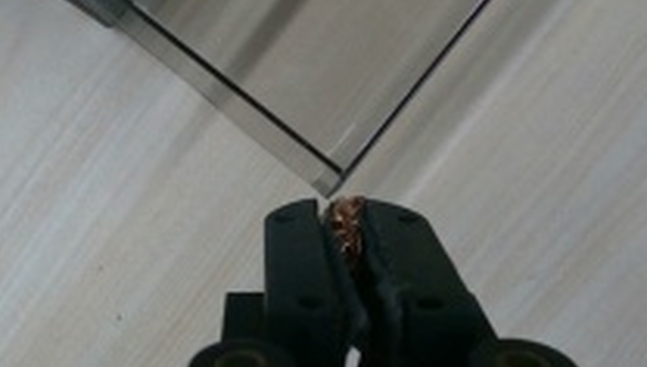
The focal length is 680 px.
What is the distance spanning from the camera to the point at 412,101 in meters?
0.243

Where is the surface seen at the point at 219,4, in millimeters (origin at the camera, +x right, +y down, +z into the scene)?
(-37, -62, 237)

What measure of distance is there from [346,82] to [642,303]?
0.444 feet

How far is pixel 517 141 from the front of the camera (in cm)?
24.6

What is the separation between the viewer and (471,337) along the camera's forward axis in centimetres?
7.9

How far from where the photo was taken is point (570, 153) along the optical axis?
0.812 feet

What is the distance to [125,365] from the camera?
0.243 meters

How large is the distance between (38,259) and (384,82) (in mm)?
140

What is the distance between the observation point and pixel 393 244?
99 mm

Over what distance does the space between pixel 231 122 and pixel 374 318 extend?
0.523ft

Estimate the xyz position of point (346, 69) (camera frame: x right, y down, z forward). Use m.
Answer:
(0.008, -0.040, 0.241)

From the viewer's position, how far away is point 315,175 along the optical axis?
0.796 feet

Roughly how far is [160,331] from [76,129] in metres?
0.079

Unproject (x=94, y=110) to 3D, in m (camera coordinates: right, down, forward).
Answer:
(-0.082, -0.026, 0.237)

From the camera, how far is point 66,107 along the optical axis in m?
0.236

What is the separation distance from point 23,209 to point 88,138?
3.5 cm

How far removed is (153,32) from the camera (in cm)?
23.6

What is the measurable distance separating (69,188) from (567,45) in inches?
7.25
